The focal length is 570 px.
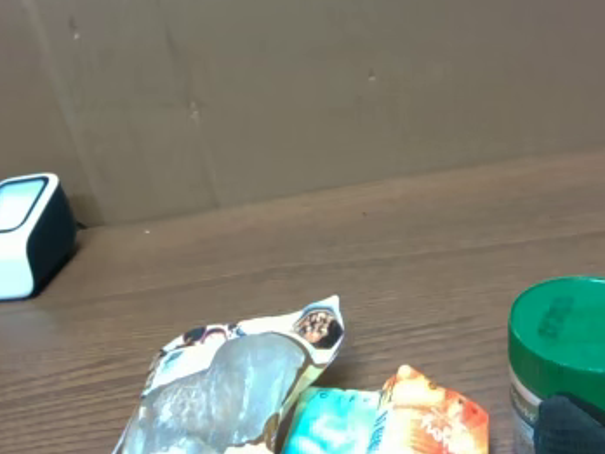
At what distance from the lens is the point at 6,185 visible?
0.597m

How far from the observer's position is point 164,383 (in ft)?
1.115

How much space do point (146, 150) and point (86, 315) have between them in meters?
0.213

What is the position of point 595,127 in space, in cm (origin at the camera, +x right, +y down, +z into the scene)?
(29.6, -10.1, 58.8)

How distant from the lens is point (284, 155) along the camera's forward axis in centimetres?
62.2

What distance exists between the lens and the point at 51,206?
57.0 cm

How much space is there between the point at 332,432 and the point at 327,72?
384 mm

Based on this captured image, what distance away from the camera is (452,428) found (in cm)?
27.9

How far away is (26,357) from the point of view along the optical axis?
1.496ft

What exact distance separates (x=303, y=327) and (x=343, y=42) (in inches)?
12.86

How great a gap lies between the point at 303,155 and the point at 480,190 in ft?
0.615

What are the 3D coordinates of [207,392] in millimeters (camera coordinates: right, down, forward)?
(-54, 93, 318)

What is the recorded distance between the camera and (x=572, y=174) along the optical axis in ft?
1.812

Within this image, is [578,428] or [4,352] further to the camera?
[4,352]

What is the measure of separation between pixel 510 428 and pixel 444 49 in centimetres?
37.7

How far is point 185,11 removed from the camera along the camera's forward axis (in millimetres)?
554

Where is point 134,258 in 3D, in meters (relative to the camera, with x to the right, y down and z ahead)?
(-0.175, 0.032, 0.578)

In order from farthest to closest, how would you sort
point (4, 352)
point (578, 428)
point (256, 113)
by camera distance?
1. point (256, 113)
2. point (4, 352)
3. point (578, 428)

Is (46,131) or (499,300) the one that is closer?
(499,300)

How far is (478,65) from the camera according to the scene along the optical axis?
0.564 metres

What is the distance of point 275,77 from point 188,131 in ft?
0.377

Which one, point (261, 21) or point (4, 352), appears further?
point (261, 21)

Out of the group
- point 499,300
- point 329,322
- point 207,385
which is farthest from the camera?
point 499,300
